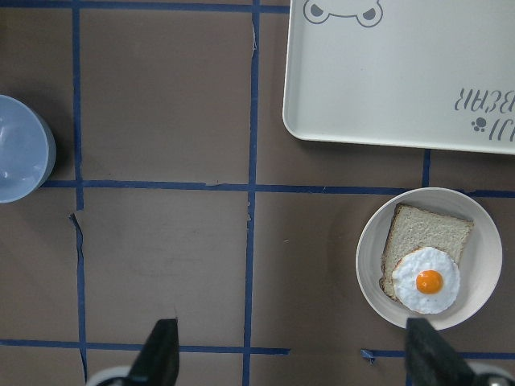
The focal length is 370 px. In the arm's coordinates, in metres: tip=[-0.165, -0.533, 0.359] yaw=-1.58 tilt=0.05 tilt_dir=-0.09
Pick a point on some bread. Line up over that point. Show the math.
Bread: at (417, 228)
Spot straight below the gripper: (269, 220)
Gap right in the picture ≈ 0.198 m
Gap up in the picture ≈ -0.013 m
Picture right, in the arm's axes = (cos(yaw), sin(yaw)) = (cos(-1.58), sin(-1.58)) = (-0.009, -1.000)
Picture up, in the arm's axes = (-sin(yaw), cos(yaw)) = (1.000, -0.009)
Move = gap right × picture right + gap up × picture up = 0.198 × (-0.009, -1.000) + (-0.013) × (1.000, -0.009) = (-0.015, -0.198) m
Goal = tip + move = (-0.165, -0.533) + (-0.015, -0.198) = (-0.180, -0.731) m
Distance to move = √((-0.015)² + (-0.198)²) = 0.199 m
Lined up already (within 0.02 m)? 0.199 ≥ 0.02, so no
